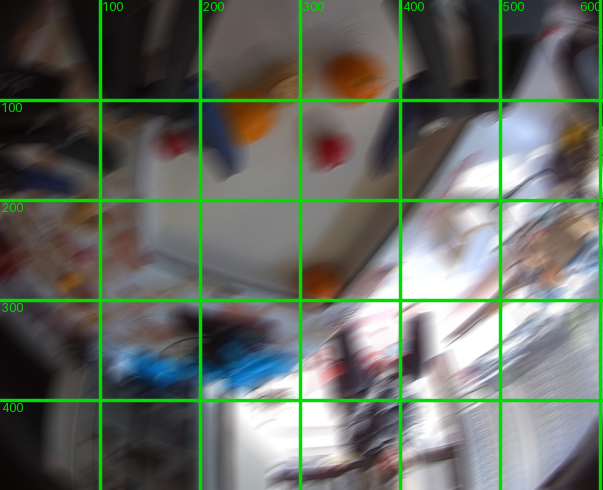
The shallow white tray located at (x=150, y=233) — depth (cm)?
19.0 cm
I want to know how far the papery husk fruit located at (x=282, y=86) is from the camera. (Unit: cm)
11.7 cm
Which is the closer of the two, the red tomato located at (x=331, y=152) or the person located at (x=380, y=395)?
The red tomato
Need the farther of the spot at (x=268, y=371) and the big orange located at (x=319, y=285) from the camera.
The spot at (x=268, y=371)
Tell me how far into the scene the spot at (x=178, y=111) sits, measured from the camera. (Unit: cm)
6.2 cm
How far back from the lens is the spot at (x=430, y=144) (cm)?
15.9 cm
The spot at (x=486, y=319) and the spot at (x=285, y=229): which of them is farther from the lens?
The spot at (x=486, y=319)
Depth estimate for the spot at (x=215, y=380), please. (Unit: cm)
40.5 cm
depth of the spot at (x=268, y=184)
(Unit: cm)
18.7 cm
